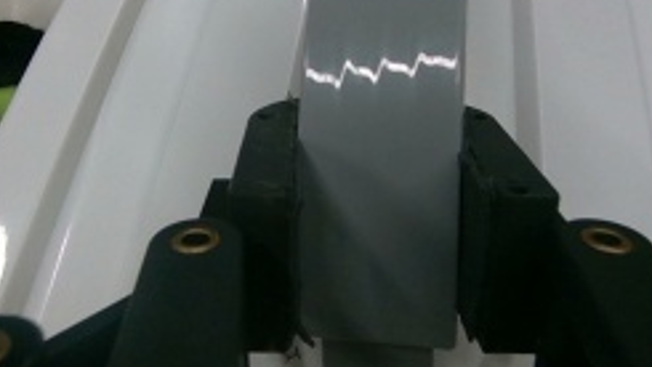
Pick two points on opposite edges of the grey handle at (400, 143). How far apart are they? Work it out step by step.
Real size: about 2.7 cm
Edges: (299, 140), (461, 145)
Size in the image = sqrt((461 - 299)^2 + (145 - 140)^2) = 162 px
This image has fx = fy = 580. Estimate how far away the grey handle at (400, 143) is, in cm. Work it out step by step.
Depth = focal length * real size / size in the image = 580 * 2.7 / 162 = 9.7 cm
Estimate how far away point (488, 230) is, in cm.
7.8
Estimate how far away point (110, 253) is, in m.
0.13
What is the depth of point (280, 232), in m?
0.08
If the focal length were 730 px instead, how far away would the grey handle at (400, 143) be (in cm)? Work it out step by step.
Depth = focal length * real size / size in the image = 730 * 2.7 / 162 = 12.2 cm
